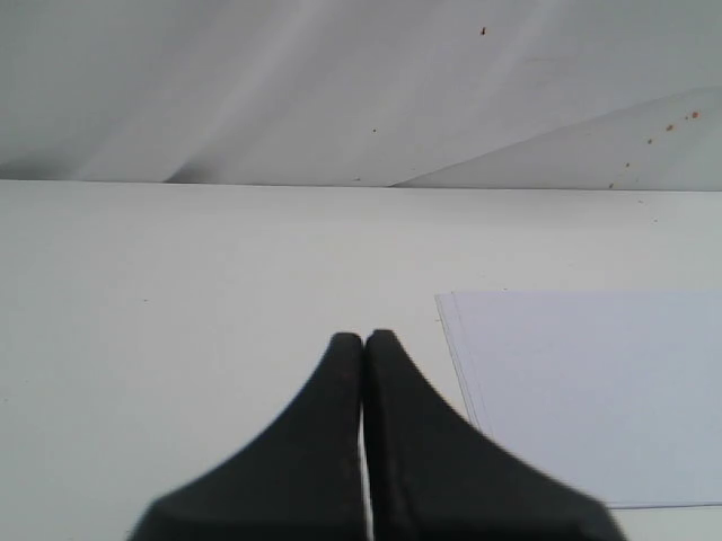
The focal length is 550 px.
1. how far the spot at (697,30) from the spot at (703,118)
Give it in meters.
0.113 meters
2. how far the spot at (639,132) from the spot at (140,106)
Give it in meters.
0.612 meters
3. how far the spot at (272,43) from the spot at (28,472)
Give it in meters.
0.481 meters
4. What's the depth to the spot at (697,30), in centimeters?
61.2 centimeters
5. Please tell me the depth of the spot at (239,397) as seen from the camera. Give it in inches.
15.5 inches
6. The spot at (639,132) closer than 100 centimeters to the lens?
yes
